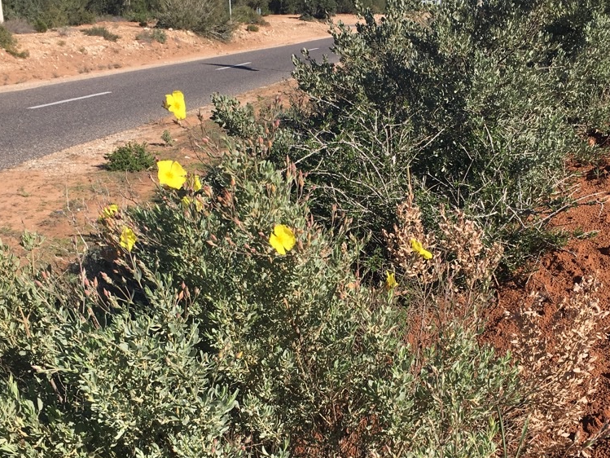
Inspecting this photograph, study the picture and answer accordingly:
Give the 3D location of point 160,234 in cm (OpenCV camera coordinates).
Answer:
(-52, 2, 238)

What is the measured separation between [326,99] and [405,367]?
3102 mm

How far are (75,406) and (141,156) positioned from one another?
6709 mm

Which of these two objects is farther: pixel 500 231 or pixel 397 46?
pixel 397 46

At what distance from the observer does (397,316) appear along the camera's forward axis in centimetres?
208

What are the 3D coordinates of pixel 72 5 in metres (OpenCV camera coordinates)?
(-8.59, -8.28, 25.13)

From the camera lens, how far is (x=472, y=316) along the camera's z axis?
107 inches

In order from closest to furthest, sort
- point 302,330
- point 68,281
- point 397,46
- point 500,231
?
1. point 302,330
2. point 68,281
3. point 500,231
4. point 397,46

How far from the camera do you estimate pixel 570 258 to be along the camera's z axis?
11.7 feet

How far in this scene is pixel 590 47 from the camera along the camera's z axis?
15.7 feet

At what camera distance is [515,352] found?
7.69ft

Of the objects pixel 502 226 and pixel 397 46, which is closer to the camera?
pixel 502 226

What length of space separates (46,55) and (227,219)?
17.5 metres

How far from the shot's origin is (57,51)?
1815cm

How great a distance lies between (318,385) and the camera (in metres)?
1.85

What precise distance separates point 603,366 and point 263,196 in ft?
5.68

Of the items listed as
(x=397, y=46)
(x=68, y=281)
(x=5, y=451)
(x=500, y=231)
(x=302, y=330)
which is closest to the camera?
(x=5, y=451)

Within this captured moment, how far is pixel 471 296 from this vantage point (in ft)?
8.10

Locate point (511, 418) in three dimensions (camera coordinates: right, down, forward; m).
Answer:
(0.67, 0.61, 2.07)

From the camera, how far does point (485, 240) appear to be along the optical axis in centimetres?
333

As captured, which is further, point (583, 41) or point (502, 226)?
point (583, 41)

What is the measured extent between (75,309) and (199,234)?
437 mm

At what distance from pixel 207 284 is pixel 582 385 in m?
1.59
